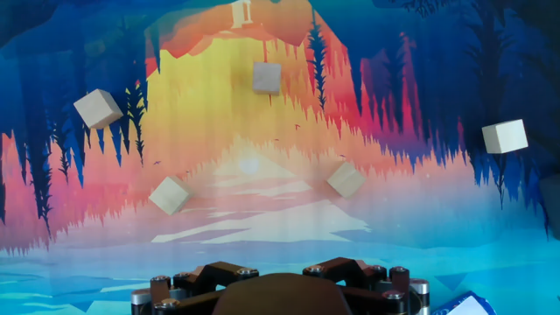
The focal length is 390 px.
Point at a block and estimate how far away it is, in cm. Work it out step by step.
Location: (504, 135)
Endpoints: (501, 122), (508, 151)
Apparent size = sqrt((508 - 501)**2 + (151 - 122)**2) = 30 px
Real size ~ 3.2 cm
Depth = focal length * real size / apparent size = 390 * 3.2 / 30 = 41.6 cm
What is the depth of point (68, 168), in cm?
44.3
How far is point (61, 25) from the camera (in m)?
0.438
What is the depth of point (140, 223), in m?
0.446
